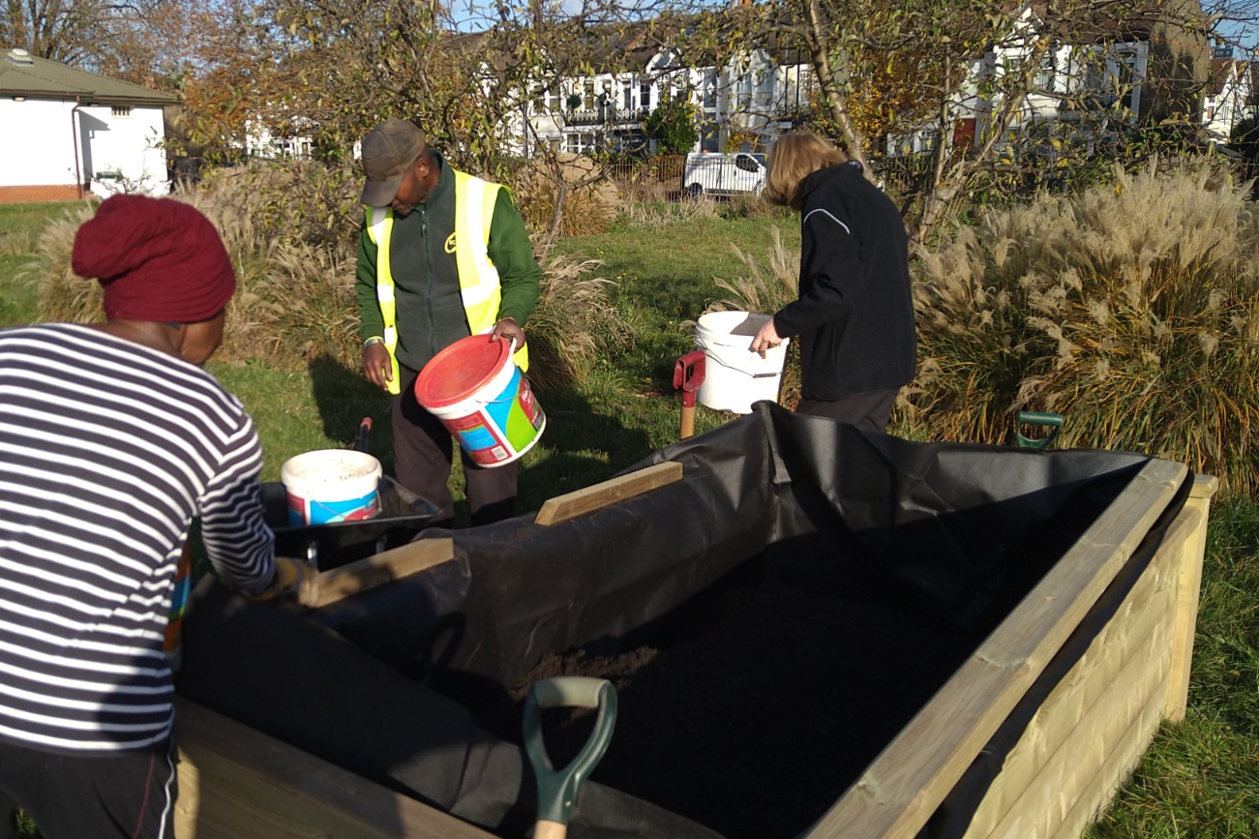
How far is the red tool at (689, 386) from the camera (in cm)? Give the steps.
Opposite edges: (692, 351), (681, 440)
Real size across the line of sight ≈ 35.4 cm
Size in the image = √((692 − 681)² + (440 − 351)²) = 90 px
Focal length ≈ 1190 px
Depth = focal length × real size / size in the image = 1190 × 35.4 / 90 = 468.1 cm
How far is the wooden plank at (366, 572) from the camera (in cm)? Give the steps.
Opposite edges: (297, 596), (453, 547)
Real size across the line of sight ≈ 37.7 cm
Size in the image = √((453 − 297)² + (596 − 547)²) = 164 px
Depth = focal length × real size / size in the image = 1190 × 37.7 / 164 = 273.6 cm
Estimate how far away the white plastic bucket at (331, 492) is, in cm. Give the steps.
Opposite edges: (281, 476), (381, 476)
Real size across the line of sight ≈ 26.1 cm
Size in the image = 381 − 281 = 100 px
Depth = focal length × real size / size in the image = 1190 × 26.1 / 100 = 310.6 cm
